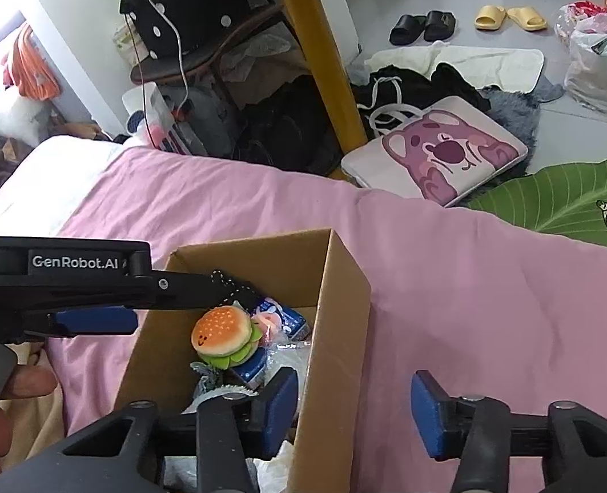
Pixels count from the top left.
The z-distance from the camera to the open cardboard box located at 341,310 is 27.7 cm.
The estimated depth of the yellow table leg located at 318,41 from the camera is 84.5 cm.
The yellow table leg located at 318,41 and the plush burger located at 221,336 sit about 74.2 cm from each other.
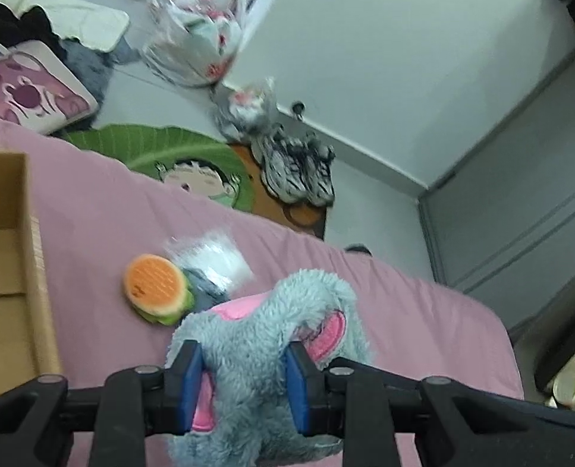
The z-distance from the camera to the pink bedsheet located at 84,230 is 37.0 cm.
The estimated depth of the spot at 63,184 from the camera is 38.2 cm.
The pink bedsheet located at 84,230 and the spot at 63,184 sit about 5.5 cm from each other.
